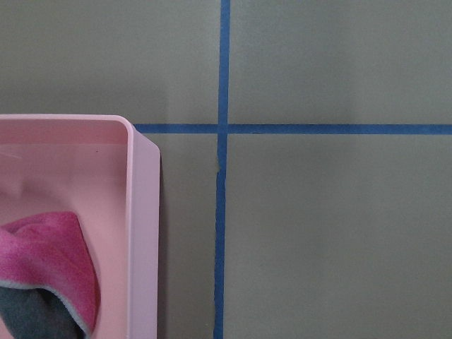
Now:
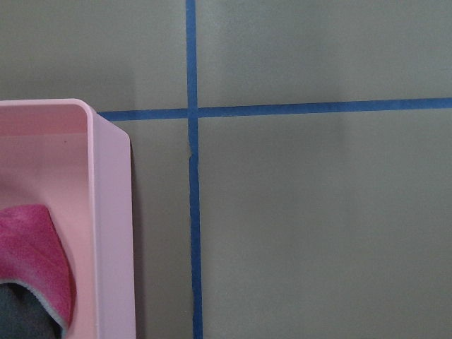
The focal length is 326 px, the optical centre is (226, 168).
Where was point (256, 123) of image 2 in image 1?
[284, 142]
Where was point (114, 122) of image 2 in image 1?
[146, 135]
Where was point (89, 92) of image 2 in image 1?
[122, 105]
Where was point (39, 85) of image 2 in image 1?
[74, 96]
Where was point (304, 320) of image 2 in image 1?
out of view
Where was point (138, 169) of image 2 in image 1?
[166, 181]
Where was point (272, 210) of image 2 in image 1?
[296, 228]
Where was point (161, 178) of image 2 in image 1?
[188, 191]
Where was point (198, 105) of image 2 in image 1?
[228, 122]
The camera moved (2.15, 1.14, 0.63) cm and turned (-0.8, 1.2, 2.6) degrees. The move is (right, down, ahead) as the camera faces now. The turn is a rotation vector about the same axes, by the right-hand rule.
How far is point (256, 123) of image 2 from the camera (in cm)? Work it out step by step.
Same point in image 1: (284, 142)
Lens distortion: small
With the camera's turn undone = (284, 142) rotated by (0.8, -1.2, -2.6) degrees = (276, 135)
Shift in x = 276 - 256 = 20 px
Pixels from centre = 276 - 226 = 50 px
Depth = (focal length * move right - pixels from centre * move ahead) / shift = (326 * 2.15 - 50 * 0.63) / 20 = (700.9 - 31.5) / 20 = 669.4 / 20 = 33.5 cm
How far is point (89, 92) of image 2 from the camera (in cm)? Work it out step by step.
Same point in image 1: (122, 105)
Lens distortion: small
With the camera's turn undone = (122, 105) rotated by (0.8, -1.2, -2.6) degrees = (111, 105)
Shift in x = 111 - 89 = 22 px
Pixels from centre = 111 - 226 = -115 px
Depth = (focal length * move right - pixels from centre * move ahead) / shift = (326 * 2.15 - (-115) * 0.63) / 22 = (700.9 - (-72.45)) / 22 = 773.35 / 22 = 35.2 cm
